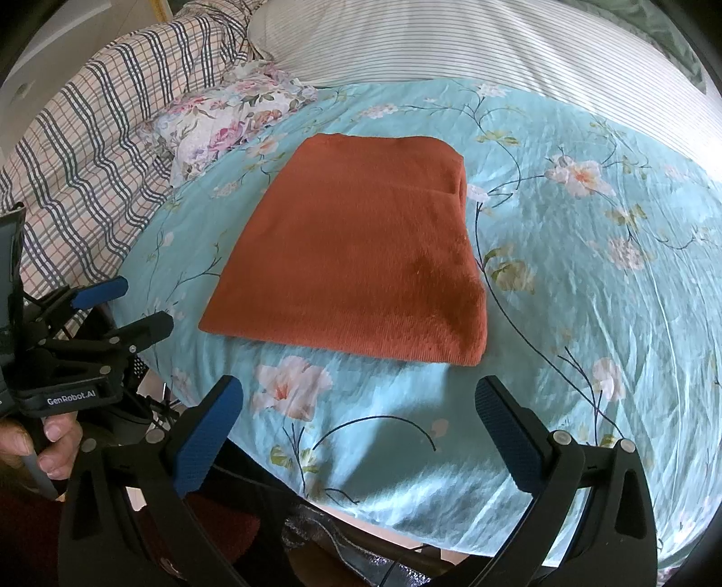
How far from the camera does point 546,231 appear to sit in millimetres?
224

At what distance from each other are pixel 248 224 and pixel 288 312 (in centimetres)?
13.4

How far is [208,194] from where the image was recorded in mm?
439

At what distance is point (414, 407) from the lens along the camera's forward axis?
176 mm

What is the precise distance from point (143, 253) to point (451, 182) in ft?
1.62

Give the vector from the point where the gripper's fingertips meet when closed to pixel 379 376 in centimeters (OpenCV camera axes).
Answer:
(1.4, 1.8, 5.9)

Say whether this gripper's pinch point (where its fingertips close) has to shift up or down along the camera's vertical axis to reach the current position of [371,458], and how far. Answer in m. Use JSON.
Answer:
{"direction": "down", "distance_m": 0.069}

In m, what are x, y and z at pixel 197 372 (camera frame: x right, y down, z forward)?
(-0.160, 0.074, 0.241)

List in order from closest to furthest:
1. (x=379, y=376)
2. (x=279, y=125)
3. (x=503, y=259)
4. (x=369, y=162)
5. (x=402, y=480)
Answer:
1. (x=402, y=480)
2. (x=379, y=376)
3. (x=503, y=259)
4. (x=369, y=162)
5. (x=279, y=125)

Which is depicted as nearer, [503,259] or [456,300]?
[456,300]

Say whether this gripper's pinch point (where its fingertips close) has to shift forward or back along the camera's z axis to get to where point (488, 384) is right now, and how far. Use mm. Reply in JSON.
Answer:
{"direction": "back", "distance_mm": 32}

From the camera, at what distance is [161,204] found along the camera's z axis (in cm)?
48.1

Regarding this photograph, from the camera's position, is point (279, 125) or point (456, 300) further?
point (279, 125)

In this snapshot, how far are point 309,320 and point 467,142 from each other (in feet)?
1.15

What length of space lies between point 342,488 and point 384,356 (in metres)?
0.10

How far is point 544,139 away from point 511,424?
1.437ft

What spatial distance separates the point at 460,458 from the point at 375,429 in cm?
6.2

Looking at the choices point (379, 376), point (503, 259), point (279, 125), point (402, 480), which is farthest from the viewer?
point (279, 125)

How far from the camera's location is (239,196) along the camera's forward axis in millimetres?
397

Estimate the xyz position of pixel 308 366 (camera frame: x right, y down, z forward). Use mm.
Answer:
(-36, 51, 204)

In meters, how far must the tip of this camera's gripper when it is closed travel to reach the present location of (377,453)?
0.07

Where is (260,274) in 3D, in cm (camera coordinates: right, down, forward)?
(-8.4, -2.1, 23.2)

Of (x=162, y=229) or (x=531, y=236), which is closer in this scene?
(x=531, y=236)

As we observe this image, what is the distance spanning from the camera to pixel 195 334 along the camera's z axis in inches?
9.90

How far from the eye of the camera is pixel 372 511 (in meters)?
0.15

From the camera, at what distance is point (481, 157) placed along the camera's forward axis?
0.32 m

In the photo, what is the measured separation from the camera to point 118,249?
38.9 centimetres
